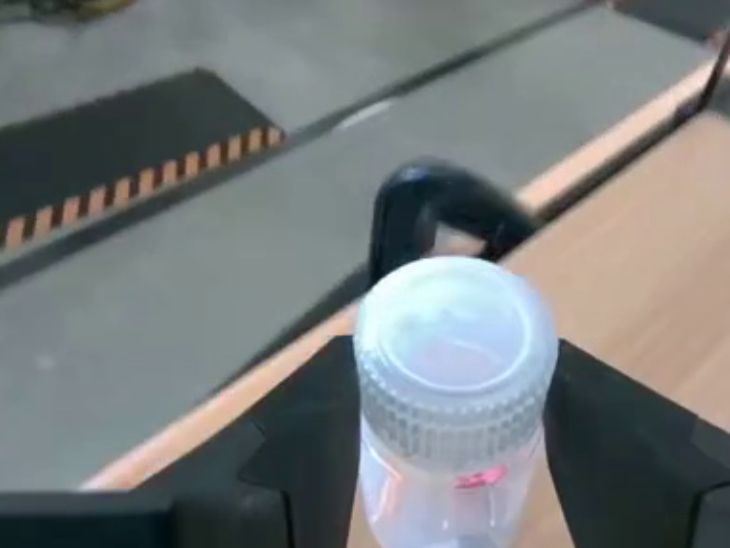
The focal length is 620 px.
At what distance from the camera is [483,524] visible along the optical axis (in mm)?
116

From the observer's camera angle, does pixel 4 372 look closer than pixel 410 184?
No

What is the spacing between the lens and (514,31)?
219.1 centimetres

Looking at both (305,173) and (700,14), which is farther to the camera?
(700,14)

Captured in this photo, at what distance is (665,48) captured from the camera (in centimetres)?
210.6

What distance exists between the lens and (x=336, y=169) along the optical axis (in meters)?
1.63

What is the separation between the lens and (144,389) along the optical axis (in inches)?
46.45

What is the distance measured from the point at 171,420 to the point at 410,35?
1.58 m

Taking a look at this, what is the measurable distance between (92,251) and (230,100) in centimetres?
67.0

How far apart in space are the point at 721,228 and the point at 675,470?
0.19 metres

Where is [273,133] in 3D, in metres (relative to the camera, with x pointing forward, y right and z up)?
(1.731, -0.254, 0.393)

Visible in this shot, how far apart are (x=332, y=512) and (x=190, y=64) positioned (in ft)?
6.92

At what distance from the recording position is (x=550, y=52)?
2.08 m

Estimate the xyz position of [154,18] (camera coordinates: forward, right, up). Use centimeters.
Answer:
(222.0, -75.1, 91.5)

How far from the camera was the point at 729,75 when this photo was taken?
0.34 meters

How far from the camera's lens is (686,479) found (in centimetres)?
6.0

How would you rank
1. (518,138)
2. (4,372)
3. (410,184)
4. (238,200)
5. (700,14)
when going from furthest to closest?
(700,14) > (518,138) > (238,200) > (4,372) > (410,184)

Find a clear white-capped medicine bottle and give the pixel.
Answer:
(451,407)
